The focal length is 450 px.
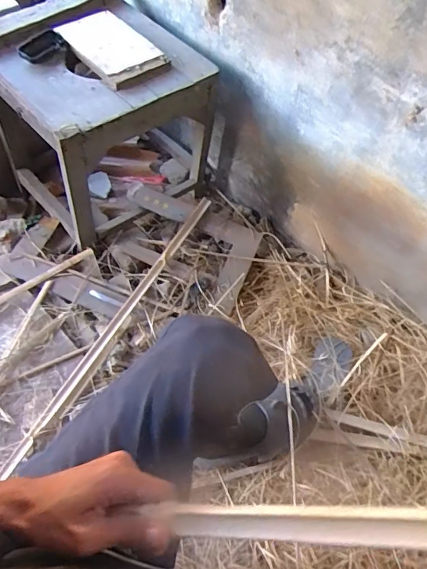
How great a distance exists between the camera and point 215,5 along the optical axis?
988mm

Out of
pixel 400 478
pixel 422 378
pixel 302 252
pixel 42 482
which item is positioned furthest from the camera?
pixel 302 252

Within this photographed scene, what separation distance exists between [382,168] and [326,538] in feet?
2.650

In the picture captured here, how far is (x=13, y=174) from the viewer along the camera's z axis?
49.41 inches

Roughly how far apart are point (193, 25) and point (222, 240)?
0.537 meters

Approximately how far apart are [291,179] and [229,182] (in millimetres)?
199

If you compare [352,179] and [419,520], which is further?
[352,179]

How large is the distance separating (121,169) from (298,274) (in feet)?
2.137

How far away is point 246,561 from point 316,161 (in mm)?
885

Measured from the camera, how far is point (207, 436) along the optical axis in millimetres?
535

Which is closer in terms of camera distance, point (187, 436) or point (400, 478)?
point (187, 436)

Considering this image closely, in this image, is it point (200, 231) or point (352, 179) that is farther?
point (200, 231)

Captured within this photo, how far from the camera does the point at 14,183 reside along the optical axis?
126.3 centimetres

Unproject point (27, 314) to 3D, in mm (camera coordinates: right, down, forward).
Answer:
(-456, 73, 1098)

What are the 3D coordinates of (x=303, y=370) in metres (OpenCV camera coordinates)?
(0.202, 0.192, 1.029)

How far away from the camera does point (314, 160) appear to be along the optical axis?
1.138m

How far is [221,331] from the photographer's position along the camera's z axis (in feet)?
1.710

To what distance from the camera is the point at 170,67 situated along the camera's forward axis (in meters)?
0.986

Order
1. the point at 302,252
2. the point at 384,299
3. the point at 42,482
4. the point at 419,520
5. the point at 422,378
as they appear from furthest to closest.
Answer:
the point at 302,252
the point at 384,299
the point at 422,378
the point at 42,482
the point at 419,520

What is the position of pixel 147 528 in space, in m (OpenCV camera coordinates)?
(-0.051, 0.186, 0.350)

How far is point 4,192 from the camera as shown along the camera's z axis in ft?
4.181

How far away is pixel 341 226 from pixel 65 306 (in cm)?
75.9

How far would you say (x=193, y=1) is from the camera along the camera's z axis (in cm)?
102.6
